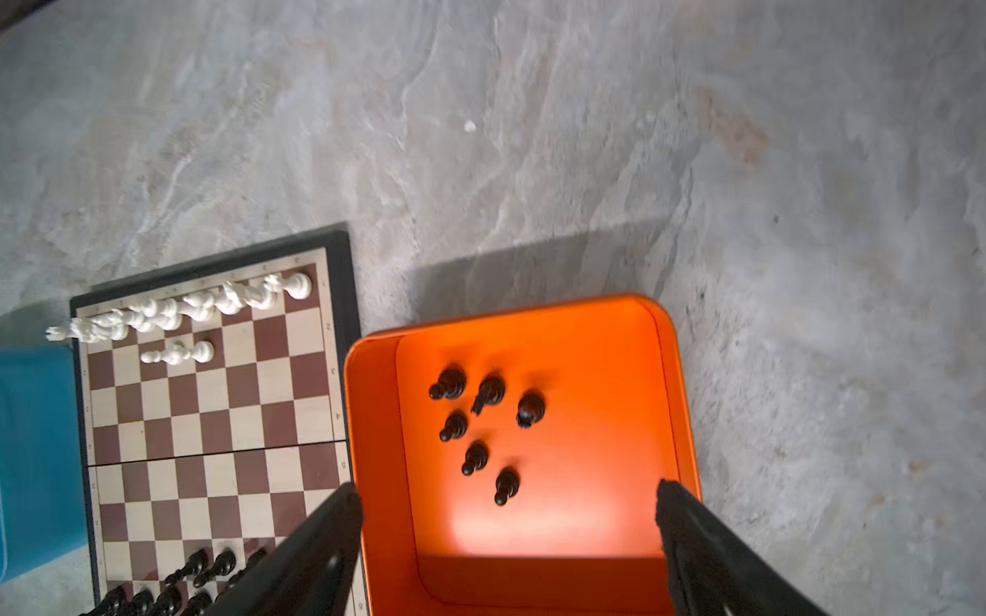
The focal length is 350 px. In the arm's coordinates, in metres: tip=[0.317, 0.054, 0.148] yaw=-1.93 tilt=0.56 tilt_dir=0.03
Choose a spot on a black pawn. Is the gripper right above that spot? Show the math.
Black pawn: at (477, 454)
Spot straight below the gripper: (551, 395)
Offset right in the image ≈ -0.050 m
Offset up in the image ≈ -0.038 m
Image right, in the arm's axes = (cos(yaw), sin(yaw)) = (cos(-1.93), sin(-1.93)) = (-0.352, -0.936)
Image up, in the arm's axes = (-sin(yaw), cos(yaw)) = (0.936, -0.352)
Move = offset right × image right + offset up × image up = -0.050 × (-0.352, -0.936) + (-0.038) × (0.936, -0.352) = (-0.018, 0.060) m
New position = tip + move = (0.317, 0.054) + (-0.018, 0.060) = (0.299, 0.114) m
Distance to move = √((-0.018)² + 0.060²) = 0.063 m
Lined up (within 0.02 m)? 0.063 ≥ 0.02, so no
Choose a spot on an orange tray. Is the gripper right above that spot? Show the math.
Orange tray: at (563, 553)
Spot straight below the gripper: (551, 395)
Offset right in the image ≈ 0.006 m
Offset up in the image ≈ -0.096 m
Image right, in the arm's axes = (cos(yaw), sin(yaw)) = (cos(-1.93), sin(-1.93)) = (-0.352, -0.936)
Image up, in the arm's axes = (-sin(yaw), cos(yaw)) = (0.936, -0.352)
Move = offset right × image right + offset up × image up = 0.006 × (-0.352, -0.936) + (-0.096) × (0.936, -0.352) = (-0.092, 0.028) m
New position = tip + move = (0.317, 0.054) + (-0.092, 0.028) = (0.225, 0.082) m
Distance to move = √((-0.092)² + 0.028²) = 0.096 m
Lined up (within 0.02 m)? 0.096 ≥ 0.02, so no
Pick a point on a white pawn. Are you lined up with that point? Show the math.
White pawn: at (296, 285)
Spot straight below the gripper: (551, 395)
Offset right in the image ≈ -0.184 m
Offset up in the image ≈ 0.071 m
Image right, in the arm's axes = (cos(yaw), sin(yaw)) = (cos(-1.93), sin(-1.93)) = (-0.352, -0.936)
Image up, in the arm's axes = (-sin(yaw), cos(yaw)) = (0.936, -0.352)
Move = offset right × image right + offset up × image up = -0.184 × (-0.352, -0.936) + 0.071 × (0.936, -0.352) = (0.131, 0.147) m
New position = tip + move = (0.317, 0.054) + (0.131, 0.147) = (0.448, 0.201) m
Distance to move = √(0.131² + 0.147²) = 0.197 m
Lined up (within 0.02 m)? 0.197 ≥ 0.02, so no
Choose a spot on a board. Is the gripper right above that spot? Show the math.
Board: at (217, 443)
Spot straight below the gripper: (551, 395)
Offset right in the image ≈ -0.266 m
Offset up in the image ≈ -0.045 m
Image right, in the arm's axes = (cos(yaw), sin(yaw)) = (cos(-1.93), sin(-1.93)) = (-0.352, -0.936)
Image up, in the arm's axes = (-sin(yaw), cos(yaw)) = (0.936, -0.352)
Move = offset right × image right + offset up × image up = -0.266 × (-0.352, -0.936) + (-0.045) × (0.936, -0.352) = (0.052, 0.265) m
New position = tip + move = (0.317, 0.054) + (0.052, 0.265) = (0.369, 0.319) m
Distance to move = √(0.052² + 0.265²) = 0.270 m
Lined up (within 0.02 m)? 0.270 ≥ 0.02, so no
